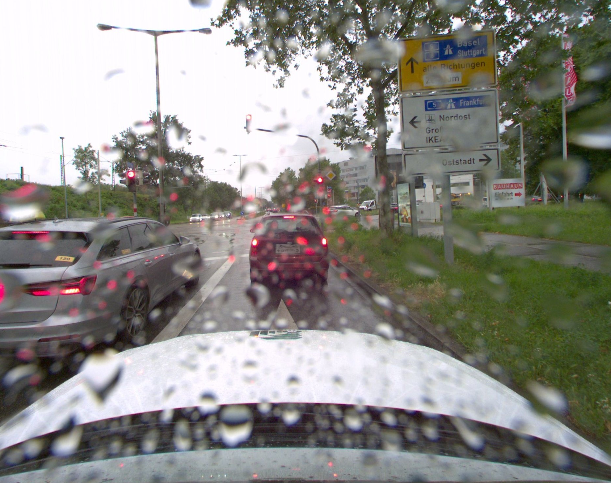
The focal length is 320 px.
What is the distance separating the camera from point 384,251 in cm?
883

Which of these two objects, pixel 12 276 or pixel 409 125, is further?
pixel 409 125

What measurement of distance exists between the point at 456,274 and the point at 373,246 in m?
4.03

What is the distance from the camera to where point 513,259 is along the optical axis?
7406 millimetres

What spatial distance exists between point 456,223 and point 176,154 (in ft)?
180

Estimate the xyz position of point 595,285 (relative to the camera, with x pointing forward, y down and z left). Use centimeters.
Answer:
(470, 53, -378)

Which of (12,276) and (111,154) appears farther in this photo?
(111,154)

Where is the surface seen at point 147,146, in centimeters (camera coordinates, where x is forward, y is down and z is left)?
(6032, -1898, 3235)

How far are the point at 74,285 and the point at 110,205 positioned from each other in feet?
181

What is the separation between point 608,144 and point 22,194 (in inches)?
2472

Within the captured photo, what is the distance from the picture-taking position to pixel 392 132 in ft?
23.1

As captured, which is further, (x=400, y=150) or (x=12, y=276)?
(x=400, y=150)

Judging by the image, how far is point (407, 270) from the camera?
682cm

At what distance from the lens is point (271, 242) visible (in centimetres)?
619

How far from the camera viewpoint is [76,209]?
38059 millimetres

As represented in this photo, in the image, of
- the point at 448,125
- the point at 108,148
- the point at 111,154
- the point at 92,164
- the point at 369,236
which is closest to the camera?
the point at 448,125

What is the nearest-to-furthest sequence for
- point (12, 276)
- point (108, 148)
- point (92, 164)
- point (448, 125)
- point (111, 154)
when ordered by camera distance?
point (12, 276), point (448, 125), point (92, 164), point (108, 148), point (111, 154)

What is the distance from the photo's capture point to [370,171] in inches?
284

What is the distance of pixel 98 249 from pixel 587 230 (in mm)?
15076

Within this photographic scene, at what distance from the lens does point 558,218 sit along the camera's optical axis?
1525cm

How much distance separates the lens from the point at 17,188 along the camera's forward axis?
3250cm

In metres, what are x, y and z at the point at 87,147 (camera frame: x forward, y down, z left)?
(42.05, -13.45, 31.75)

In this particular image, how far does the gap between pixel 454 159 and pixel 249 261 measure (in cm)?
477
